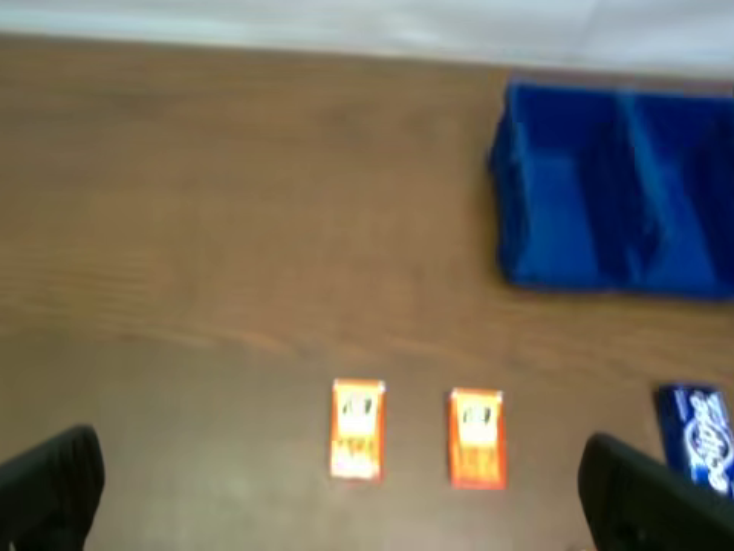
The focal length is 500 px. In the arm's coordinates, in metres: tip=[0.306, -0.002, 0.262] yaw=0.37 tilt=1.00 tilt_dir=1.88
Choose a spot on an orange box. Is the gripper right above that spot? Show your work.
Orange box: pixel (479, 443)
Going straight down, the gripper lands at: (313, 532)
Error right in the picture: about 0.113 m
Error up in the picture: about 0.061 m
Picture right, in the arm's axes = (cos(yaw), sin(yaw)) = (cos(0.37), sin(0.37)) = (0.932, 0.362)
Picture up, in the arm's axes = (-sin(yaw), cos(yaw)) = (-0.362, 0.932)
Move = error right * picture right + error up * picture up = 0.113 * (0.932, 0.362) + 0.061 * (-0.362, 0.932) = (0.083, 0.098) m
Target = tip + move = (0.306, -0.002) + (0.083, 0.098) = (0.389, 0.096) m
Length of the move = sqrt(0.083^2 + 0.098^2) = 0.128 m
Lined up (within 0.02 m)? 0.128 >= 0.02, so no
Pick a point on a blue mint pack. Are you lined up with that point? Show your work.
Blue mint pack: pixel (693, 414)
Going straight down, the gripper lands at: (313, 532)
Error right in the picture: about 0.259 m
Error up in the picture: about 0.083 m
Picture right, in the arm's axes = (cos(yaw), sin(yaw)) = (cos(0.37), sin(0.37)) = (0.932, 0.362)
Picture up, in the arm's axes = (-sin(yaw), cos(yaw)) = (-0.362, 0.932)
Move = error right * picture right + error up * picture up = 0.259 * (0.932, 0.362) + 0.083 * (-0.362, 0.932) = (0.211, 0.171) m
Target = tip + move = (0.306, -0.002) + (0.211, 0.171) = (0.517, 0.169) m
Length of the move = sqrt(0.211^2 + 0.171^2) = 0.272 m
Lined up (within 0.02 m)? 0.272 >= 0.02, so no
